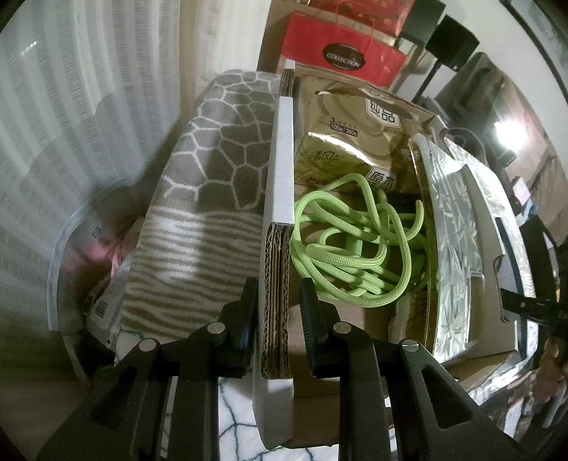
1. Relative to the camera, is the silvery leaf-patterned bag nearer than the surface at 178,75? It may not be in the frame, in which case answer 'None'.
yep
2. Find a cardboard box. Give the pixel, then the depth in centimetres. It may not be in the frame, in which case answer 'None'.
277,182, 9 cm
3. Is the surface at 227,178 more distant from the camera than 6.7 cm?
yep
